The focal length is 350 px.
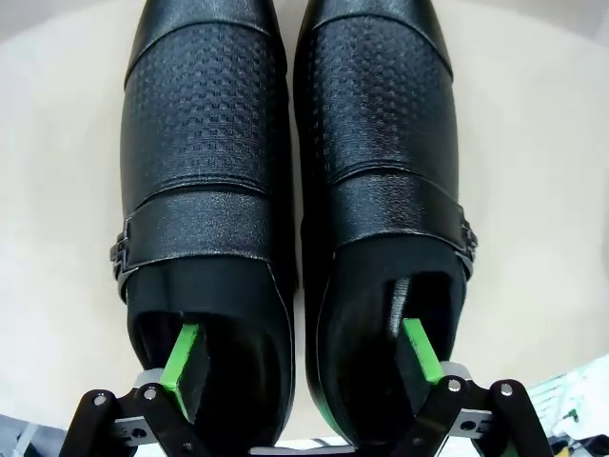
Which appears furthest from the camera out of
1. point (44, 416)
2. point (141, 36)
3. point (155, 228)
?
point (44, 416)

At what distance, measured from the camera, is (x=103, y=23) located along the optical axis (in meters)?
0.151

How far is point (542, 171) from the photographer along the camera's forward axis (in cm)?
20.6

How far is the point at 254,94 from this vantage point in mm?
125

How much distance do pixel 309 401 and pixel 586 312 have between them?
28.2cm

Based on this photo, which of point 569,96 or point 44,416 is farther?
point 44,416

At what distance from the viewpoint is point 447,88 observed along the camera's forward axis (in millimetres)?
143

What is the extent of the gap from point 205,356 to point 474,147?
0.630 feet

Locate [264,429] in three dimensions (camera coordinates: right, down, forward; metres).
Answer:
(-0.017, 0.082, 0.128)

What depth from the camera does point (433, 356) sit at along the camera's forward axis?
0.104 m

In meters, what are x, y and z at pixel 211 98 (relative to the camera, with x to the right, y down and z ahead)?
(-0.035, -0.051, 0.120)

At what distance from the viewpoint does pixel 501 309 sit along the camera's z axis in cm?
23.7

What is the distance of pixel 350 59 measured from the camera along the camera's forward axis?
128mm

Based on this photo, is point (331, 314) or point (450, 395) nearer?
point (450, 395)

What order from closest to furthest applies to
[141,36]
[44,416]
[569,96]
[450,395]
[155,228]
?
[450,395]
[155,228]
[141,36]
[569,96]
[44,416]

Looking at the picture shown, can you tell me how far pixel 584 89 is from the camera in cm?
18.9

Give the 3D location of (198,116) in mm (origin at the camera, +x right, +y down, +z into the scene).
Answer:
(-39, -43, 118)

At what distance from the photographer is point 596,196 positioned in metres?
0.218

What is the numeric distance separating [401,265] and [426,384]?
0.040 m

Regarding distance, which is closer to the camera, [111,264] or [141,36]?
[141,36]

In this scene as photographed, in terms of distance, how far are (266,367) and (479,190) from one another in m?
0.172

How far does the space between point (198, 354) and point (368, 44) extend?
0.449 feet

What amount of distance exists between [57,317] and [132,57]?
0.619ft
